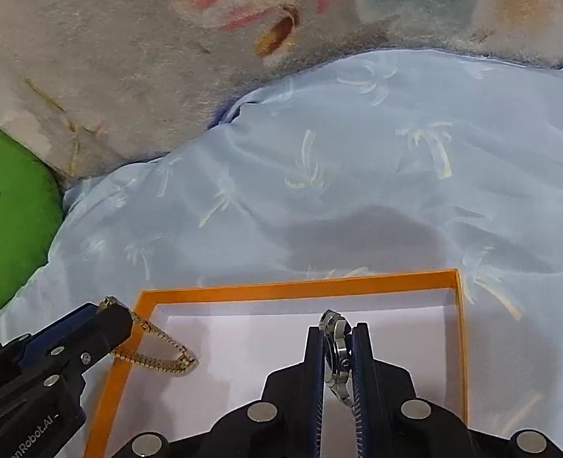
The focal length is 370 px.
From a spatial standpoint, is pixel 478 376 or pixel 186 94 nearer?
pixel 478 376

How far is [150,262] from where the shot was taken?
304 millimetres

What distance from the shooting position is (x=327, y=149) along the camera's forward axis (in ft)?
0.81

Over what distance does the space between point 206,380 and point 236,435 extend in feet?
0.52

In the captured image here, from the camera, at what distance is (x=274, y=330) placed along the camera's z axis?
215 mm

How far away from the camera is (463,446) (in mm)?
58

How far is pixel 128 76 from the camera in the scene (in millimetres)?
333

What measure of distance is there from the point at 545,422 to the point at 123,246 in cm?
34.8

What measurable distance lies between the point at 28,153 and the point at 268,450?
588 millimetres

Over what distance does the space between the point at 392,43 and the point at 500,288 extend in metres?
0.20

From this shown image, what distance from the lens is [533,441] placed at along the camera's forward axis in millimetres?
54

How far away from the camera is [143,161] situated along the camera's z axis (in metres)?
0.43

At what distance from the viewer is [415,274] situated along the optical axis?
0.18 m

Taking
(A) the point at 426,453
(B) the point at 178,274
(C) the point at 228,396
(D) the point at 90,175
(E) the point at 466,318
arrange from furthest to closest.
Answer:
(D) the point at 90,175
(B) the point at 178,274
(C) the point at 228,396
(E) the point at 466,318
(A) the point at 426,453

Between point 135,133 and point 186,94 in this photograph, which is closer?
point 186,94

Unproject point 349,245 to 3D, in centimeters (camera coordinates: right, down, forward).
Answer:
(4.1, 1.0, 22.2)

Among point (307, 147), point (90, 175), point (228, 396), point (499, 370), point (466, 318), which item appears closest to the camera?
point (499, 370)

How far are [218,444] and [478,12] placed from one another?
28.2 cm

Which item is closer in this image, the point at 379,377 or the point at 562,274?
the point at 379,377

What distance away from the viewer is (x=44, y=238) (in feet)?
1.51

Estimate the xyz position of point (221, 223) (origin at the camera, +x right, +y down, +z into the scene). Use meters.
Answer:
(-0.047, -0.005, 0.291)

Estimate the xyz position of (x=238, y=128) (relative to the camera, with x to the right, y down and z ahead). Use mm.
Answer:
(-41, -90, 328)

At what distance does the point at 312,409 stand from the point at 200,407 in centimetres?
15.1
